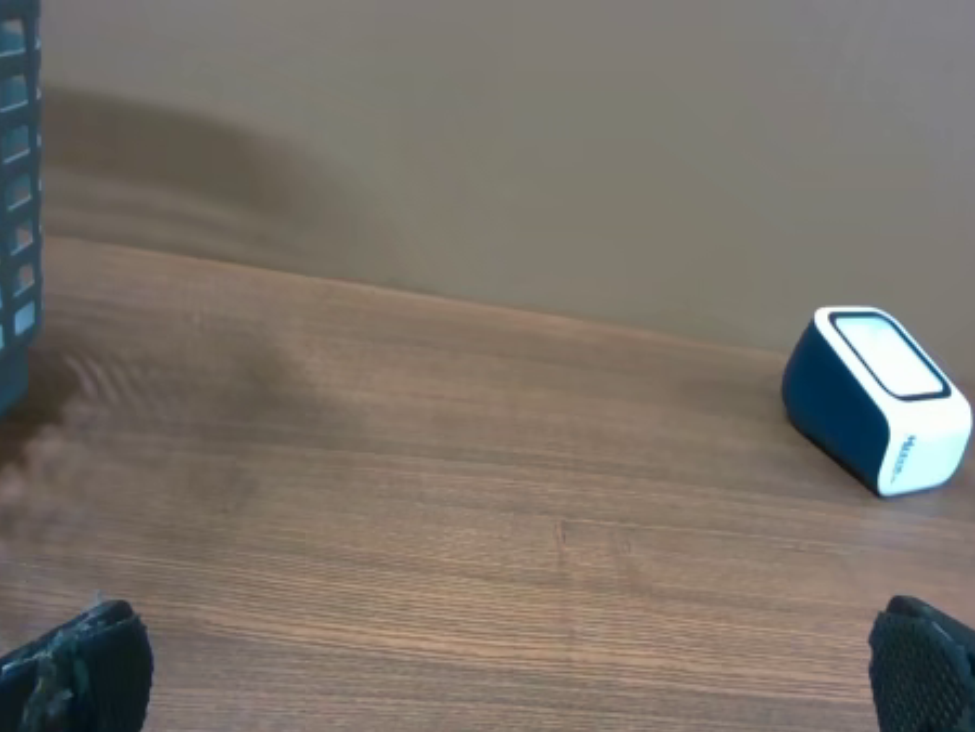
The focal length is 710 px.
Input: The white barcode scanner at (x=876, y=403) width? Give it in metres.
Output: About 0.134 meters
